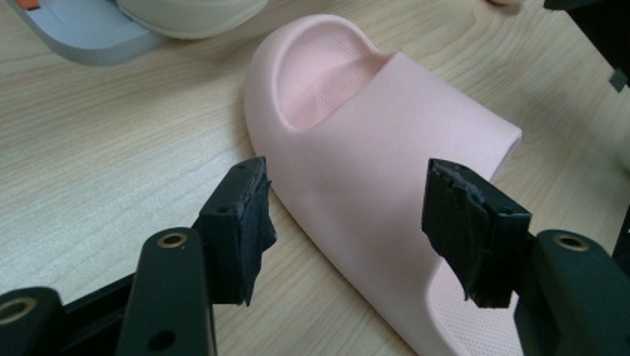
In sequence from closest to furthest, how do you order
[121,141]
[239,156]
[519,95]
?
[121,141]
[239,156]
[519,95]

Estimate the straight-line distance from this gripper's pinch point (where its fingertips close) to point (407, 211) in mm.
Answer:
41

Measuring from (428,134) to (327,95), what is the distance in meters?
0.072

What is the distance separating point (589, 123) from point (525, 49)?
0.109m

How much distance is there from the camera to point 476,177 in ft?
0.288

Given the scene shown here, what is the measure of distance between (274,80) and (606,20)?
1.714ft

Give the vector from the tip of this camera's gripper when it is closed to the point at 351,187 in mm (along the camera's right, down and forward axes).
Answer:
(7, 2, 35)

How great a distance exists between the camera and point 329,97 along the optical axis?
19.4cm

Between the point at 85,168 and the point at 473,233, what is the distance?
0.159m

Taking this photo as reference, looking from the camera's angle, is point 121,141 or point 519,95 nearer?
point 121,141

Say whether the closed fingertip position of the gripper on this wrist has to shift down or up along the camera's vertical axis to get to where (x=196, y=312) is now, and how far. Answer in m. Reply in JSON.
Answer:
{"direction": "down", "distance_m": 0.020}

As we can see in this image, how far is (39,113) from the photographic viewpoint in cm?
14.5

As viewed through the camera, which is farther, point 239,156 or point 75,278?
point 239,156

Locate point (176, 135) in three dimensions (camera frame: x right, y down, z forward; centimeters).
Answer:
(-7.2, -2.2, 16.7)

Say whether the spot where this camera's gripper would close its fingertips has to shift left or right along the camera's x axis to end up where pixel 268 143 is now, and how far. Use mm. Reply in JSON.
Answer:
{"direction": "left", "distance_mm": 33}

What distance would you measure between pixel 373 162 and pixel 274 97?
0.190 ft

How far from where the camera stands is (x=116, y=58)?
0.166 m

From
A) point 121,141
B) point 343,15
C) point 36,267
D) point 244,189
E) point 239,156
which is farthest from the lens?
point 343,15

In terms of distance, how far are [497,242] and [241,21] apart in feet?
0.536

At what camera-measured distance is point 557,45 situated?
0.392 metres

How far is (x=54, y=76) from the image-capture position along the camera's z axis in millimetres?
154

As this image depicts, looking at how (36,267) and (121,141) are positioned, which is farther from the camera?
(121,141)

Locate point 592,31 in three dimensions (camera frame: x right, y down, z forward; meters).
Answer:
(0.384, -0.203, 0.444)

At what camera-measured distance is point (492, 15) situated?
351 mm

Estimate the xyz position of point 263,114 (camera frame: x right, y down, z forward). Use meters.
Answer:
(-0.026, -0.031, 0.160)

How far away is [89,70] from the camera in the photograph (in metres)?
0.161

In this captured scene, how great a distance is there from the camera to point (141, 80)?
6.68 inches
